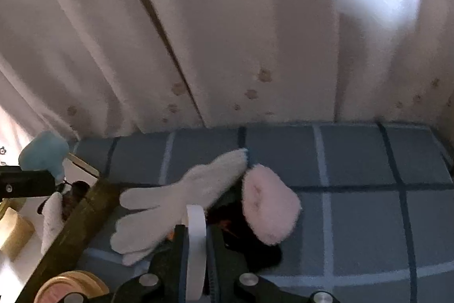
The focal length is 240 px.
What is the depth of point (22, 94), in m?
0.33
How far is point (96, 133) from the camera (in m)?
0.43
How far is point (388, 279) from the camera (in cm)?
16.8
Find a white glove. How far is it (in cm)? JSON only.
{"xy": [137, 234], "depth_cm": 26.5}
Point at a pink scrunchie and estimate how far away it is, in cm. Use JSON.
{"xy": [271, 208], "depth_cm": 20.7}
